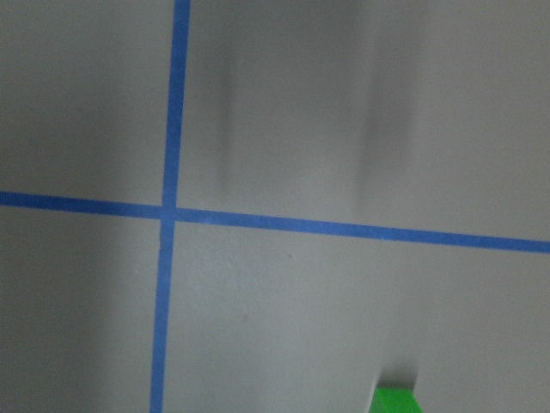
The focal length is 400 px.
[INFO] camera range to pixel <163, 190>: 287 millimeters
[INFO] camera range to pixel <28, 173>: 277 millimeters
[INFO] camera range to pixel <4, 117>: 268 millimeters
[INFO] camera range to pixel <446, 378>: 346 millimeters
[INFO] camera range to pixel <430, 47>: 277 millimeters
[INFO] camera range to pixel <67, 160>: 277 millimeters
